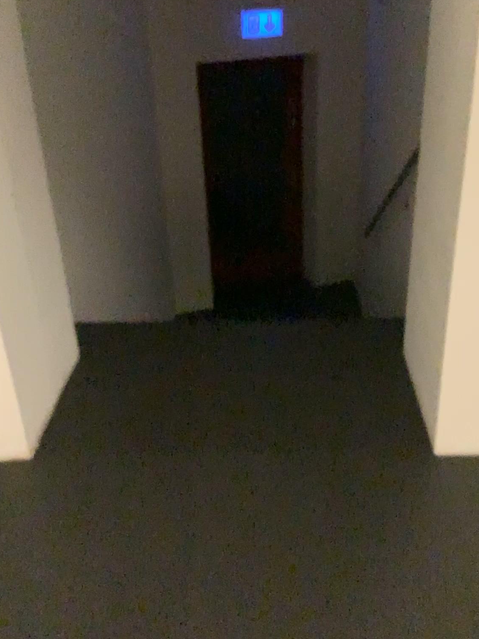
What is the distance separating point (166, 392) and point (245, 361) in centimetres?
34

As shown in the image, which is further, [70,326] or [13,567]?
[70,326]

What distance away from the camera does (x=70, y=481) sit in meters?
2.04

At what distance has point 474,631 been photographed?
5.04ft

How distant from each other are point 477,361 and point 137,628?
1.11 m

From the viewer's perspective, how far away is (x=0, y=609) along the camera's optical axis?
5.47ft

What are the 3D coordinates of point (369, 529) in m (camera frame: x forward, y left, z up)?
(1.82, -0.34, -0.55)

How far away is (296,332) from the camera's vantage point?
2.76 meters

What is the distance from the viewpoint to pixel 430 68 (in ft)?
6.49

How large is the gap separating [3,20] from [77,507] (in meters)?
1.38

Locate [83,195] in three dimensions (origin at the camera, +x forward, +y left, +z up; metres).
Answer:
(3.29, 0.75, 0.59)

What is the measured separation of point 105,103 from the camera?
392 centimetres

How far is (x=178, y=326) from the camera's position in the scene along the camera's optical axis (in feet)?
9.49

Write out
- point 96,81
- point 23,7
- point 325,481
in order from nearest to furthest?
point 325,481 → point 23,7 → point 96,81

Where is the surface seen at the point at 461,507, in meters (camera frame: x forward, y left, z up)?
(1.88, -0.61, -0.51)

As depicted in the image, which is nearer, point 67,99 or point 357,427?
point 357,427

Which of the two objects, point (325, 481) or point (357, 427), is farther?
point (357, 427)

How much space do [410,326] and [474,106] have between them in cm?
95

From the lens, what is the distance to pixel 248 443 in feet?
7.07

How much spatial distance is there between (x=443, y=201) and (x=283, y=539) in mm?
1029

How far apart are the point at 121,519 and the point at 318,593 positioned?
57 cm

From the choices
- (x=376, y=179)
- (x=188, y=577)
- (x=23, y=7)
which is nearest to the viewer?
(x=188, y=577)

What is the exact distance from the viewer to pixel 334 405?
231 centimetres
